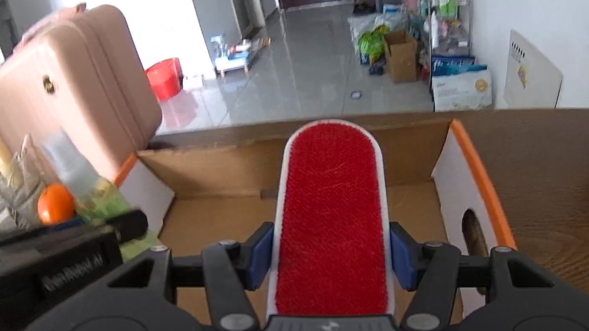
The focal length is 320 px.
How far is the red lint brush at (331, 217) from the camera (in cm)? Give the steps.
Actual span: about 4.8 cm
Endpoints: (275, 217), (388, 218)
Apparent span = sqrt((388 - 275)^2 + (218 - 217)^2) = 113 px
Distance from the camera = focal length * actual span / apparent span = 320 * 4.8 / 113 = 13.6 cm
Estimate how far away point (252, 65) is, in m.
2.773
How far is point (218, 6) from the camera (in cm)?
266.8
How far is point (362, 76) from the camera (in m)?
2.232
